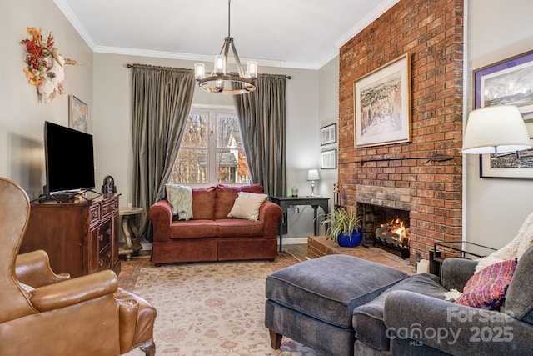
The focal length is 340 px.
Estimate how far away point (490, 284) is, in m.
1.431
